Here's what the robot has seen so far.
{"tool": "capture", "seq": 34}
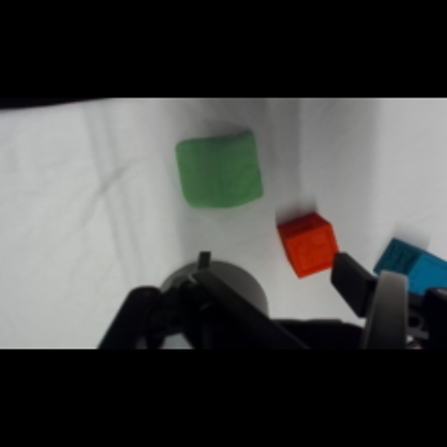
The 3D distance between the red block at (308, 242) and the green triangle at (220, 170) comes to 13 cm.
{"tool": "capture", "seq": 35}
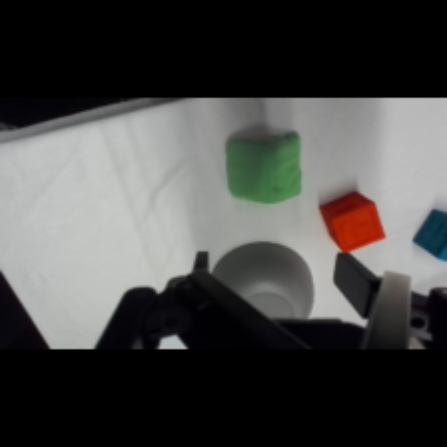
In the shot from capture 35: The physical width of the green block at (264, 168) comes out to 9 cm.
